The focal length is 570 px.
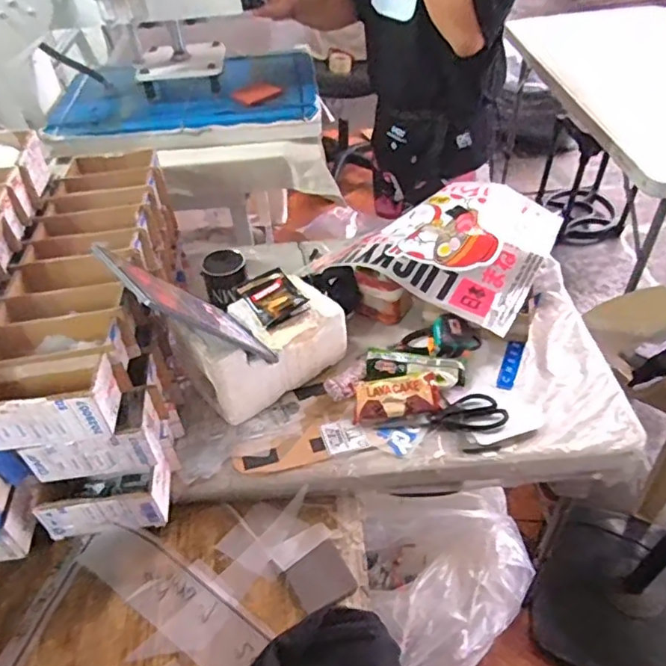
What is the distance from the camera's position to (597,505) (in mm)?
1550

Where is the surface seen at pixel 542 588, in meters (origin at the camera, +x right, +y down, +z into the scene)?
(0.491, 0.602, 1.311)

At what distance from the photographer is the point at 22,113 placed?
4.207 feet

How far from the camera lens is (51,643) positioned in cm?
67.4

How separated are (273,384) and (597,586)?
0.972 meters

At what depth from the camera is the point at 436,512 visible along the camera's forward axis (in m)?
1.113

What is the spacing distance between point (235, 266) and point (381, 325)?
0.285 m

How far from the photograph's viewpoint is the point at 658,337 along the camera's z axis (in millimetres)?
1374

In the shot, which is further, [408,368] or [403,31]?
[403,31]

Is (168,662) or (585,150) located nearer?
(168,662)

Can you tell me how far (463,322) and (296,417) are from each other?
334 mm

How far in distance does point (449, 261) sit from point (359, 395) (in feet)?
0.973

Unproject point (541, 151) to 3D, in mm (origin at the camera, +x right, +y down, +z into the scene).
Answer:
(956, -825, 2710)

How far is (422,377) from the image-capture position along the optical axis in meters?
0.894

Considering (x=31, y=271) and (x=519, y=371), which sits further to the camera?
(x=519, y=371)

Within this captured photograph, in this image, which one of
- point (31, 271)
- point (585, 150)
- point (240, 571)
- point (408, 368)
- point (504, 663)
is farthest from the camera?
point (585, 150)

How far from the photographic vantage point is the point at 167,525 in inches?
30.51

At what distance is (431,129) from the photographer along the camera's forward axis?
1435mm

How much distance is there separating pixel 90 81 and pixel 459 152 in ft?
2.953

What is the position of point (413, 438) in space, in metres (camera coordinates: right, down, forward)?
(0.120, 0.158, 0.843)

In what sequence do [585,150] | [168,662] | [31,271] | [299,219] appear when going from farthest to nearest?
[299,219] → [585,150] → [31,271] → [168,662]

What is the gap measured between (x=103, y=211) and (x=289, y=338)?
384 mm

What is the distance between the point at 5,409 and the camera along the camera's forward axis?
61.4cm
